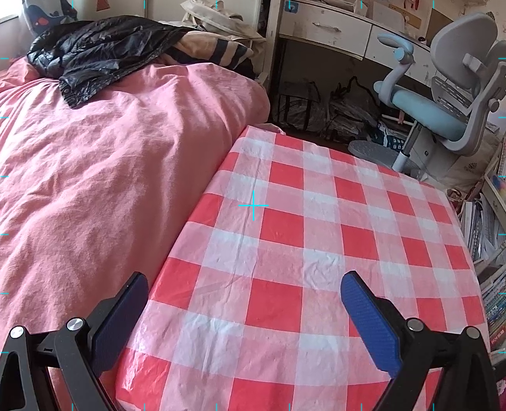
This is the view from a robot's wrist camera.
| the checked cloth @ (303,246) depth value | 29 cm. |
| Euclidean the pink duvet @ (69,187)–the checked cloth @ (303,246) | 30 cm. |
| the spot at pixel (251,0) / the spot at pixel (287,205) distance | 99 cm. |
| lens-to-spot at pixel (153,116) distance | 37 cm. |
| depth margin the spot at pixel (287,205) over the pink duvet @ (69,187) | 11 cm. |
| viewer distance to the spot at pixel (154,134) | 33 cm. |
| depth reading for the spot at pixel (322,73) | 141 cm. |
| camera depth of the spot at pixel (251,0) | 76 cm. |
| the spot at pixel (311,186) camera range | 38 cm. |
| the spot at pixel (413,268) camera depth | 29 cm. |
